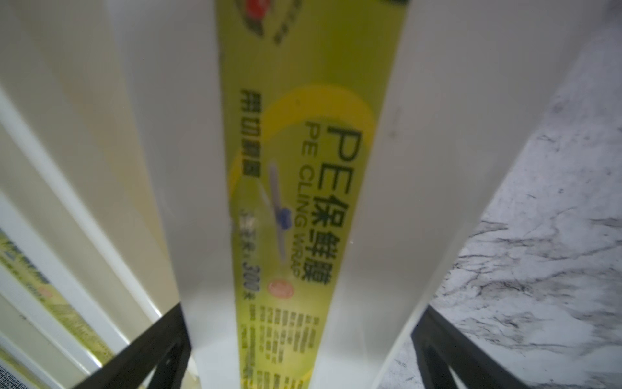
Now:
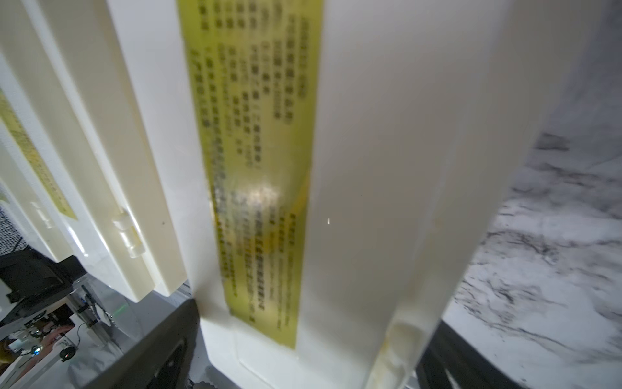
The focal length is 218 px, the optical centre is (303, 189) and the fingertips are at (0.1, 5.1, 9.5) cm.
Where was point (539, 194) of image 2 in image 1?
[503, 256]
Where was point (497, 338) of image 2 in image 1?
[519, 355]
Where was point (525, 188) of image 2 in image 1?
[492, 254]
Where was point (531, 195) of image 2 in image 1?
[497, 257]
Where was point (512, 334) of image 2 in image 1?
[527, 349]
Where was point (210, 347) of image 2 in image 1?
out of view
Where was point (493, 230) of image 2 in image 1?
[483, 284]
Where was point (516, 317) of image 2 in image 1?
[525, 336]
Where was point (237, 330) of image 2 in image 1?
out of view
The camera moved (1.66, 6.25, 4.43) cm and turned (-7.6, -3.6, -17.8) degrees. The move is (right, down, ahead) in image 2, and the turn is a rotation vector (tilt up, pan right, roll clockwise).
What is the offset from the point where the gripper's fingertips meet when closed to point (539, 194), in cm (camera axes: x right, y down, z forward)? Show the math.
Same point in image 1: (503, 256)
Lens distortion: small
With the camera's turn undone = (503, 256) rotated by (7.6, 3.6, 17.8) degrees = (492, 288)
Parallax in y = 288 - 194 = 94 px
Pixels from centre = 288 - 189 = 99 px
Depth = (focal length * move down - pixels from centre * move ahead) / parallax = (218 * 6.25 - 99 * 4.43) / 94 = (1362.5 - 438.57) / 94 = 923.93 / 94 = 9.8 cm
Right of the camera = (x - centre x) * depth / focal length = (539 - 303) * 9.8 / 218 = 10.6 cm
Down from the camera = (y - centre y) * depth / focal length = (194 - 189) * 9.8 / 218 = 0.2 cm
From the fingertips = (right, down, depth) - fingertips = (10.6, 0.2, 9.8) - (0.1, 5.1, 9.5) = (10.5, -4.9, 0.3) cm
Is that point where the fingertips would close? no
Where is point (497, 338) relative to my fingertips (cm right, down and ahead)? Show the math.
Same point in image 1: (519, 355)
Lens distortion: small
With the camera's turn undone = (519, 355) rotated by (7.6, 3.6, 17.8) degrees = (467, 376)
Parallax in y = 376 - 338 = 38 px
Pixels from centre = 376 - 189 = 187 px
Depth = (focal length * move down - pixels from centre * move ahead) / parallax = (218 * 6.25 - 187 * 4.43) / 38 = (1362.5 - 828.41) / 38 = 534.09 / 38 = 14.1 cm
Right of the camera: about 12.6 cm
Down from the camera: about 9.1 cm
From the fingertips = (right, down, depth) - fingertips = (12.6, 9.1, 14.1) - (0.1, 5.1, 9.5) = (12.5, 4.0, 4.6) cm
Is that point where the fingertips would close? no
